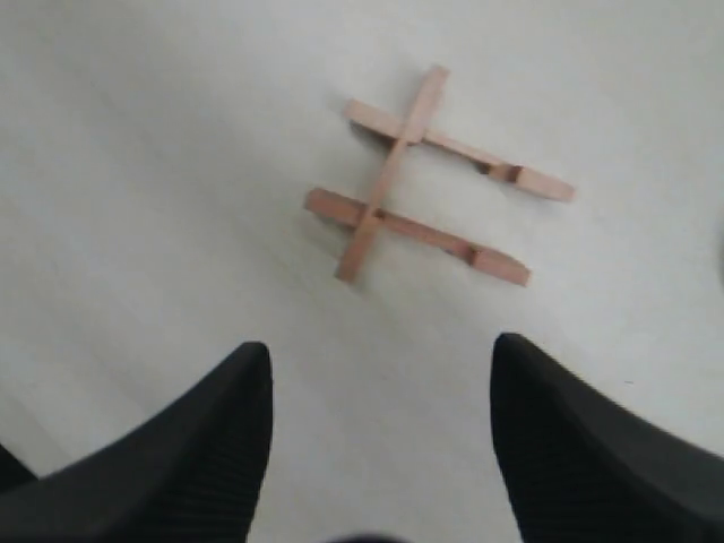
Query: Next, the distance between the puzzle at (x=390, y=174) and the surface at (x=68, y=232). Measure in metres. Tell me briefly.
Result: Estimated: 0.119 metres.
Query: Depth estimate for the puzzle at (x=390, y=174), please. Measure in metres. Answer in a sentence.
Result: It's 0.190 metres away.
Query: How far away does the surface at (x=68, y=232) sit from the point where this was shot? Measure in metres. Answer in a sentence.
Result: It's 0.204 metres away.
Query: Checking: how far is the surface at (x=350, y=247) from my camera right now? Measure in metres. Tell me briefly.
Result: Maybe 0.187 metres.
